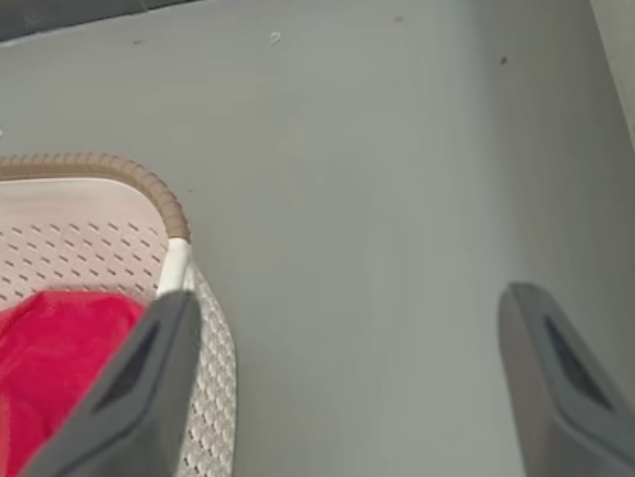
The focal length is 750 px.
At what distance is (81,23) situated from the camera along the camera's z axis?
65.7 cm

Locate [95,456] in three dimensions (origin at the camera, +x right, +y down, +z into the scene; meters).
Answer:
(-0.023, 0.023, 0.077)

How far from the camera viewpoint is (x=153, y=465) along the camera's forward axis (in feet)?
0.276

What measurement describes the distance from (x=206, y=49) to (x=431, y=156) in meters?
0.214

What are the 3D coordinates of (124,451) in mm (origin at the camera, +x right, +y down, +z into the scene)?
(-20, 22, 78)

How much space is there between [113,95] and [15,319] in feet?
0.709

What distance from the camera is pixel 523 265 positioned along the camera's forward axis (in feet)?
1.515

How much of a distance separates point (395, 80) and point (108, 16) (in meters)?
0.263

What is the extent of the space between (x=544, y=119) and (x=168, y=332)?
0.460 metres

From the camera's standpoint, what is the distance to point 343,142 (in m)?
0.539

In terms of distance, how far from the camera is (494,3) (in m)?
0.575

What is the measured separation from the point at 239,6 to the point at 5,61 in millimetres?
213

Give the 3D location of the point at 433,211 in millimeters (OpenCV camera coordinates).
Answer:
(75, -17, 496)

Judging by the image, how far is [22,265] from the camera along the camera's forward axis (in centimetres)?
44.7

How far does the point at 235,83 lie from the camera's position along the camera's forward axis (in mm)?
589

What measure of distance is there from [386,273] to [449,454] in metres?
0.122

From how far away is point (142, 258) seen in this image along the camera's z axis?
1.387 feet

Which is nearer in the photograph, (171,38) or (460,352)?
(460,352)

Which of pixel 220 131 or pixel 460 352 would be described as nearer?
pixel 460 352

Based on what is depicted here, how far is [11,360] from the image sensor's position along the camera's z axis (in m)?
0.463
